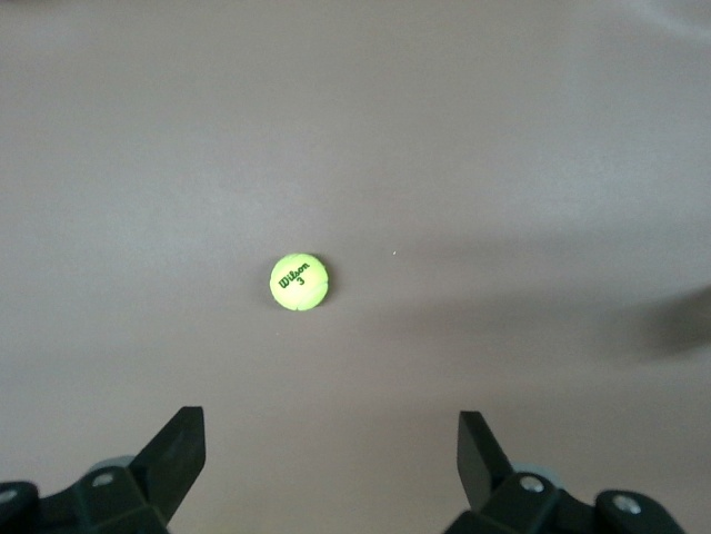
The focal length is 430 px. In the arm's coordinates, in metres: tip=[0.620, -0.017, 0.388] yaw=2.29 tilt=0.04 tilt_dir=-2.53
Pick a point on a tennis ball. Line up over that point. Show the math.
Tennis ball: pixel (300, 277)
Going straight down, the gripper lands at: (350, 304)
Offset right in the picture ≈ -0.054 m
Offset up in the picture ≈ 0.040 m
Picture right, in the arm's axes = (cos(yaw), sin(yaw)) = (cos(2.29), sin(2.29)) = (-0.659, 0.752)
Picture up, in the arm's axes = (-sin(yaw), cos(yaw)) = (-0.752, -0.659)
Move = offset right × picture right + offset up × picture up = -0.054 × (-0.659, 0.752) + 0.040 × (-0.752, -0.659) = (0.006, -0.067) m
New position = tip + move = (0.620, -0.017) + (0.006, -0.067) = (0.626, -0.084) m
Length of the move = √(0.006² + (-0.067)²) = 0.067 m
Already lined up (within 0.02 m)? 0.067 ≥ 0.02, so no
